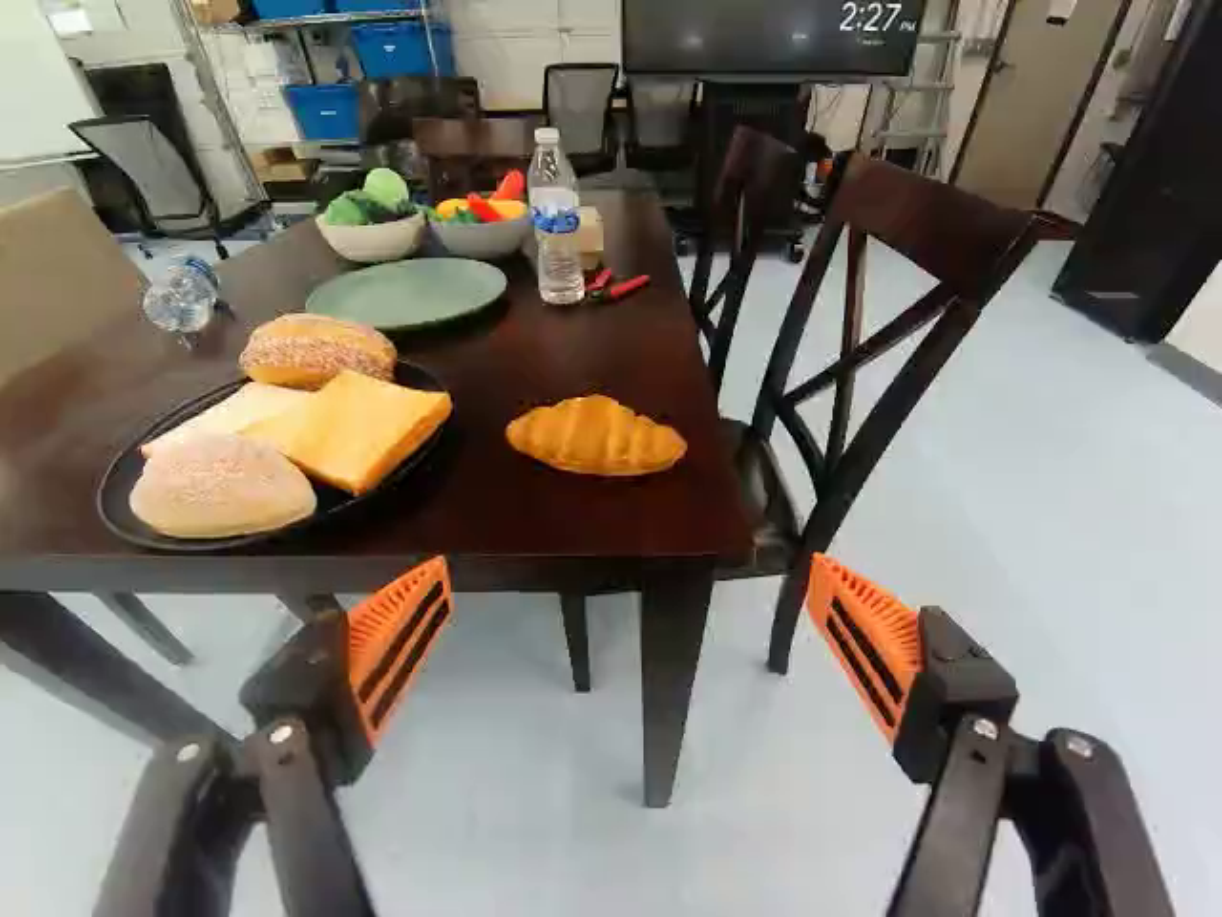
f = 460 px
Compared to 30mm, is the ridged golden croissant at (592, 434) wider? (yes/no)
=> yes
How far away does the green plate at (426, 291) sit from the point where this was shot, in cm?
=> ~65.0cm
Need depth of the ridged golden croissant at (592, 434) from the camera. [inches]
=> ~13.4in
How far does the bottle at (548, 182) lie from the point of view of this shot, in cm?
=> ~52.9cm
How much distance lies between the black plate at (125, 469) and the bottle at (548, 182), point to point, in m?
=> ~0.486m
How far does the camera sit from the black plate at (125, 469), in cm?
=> ~35.2cm
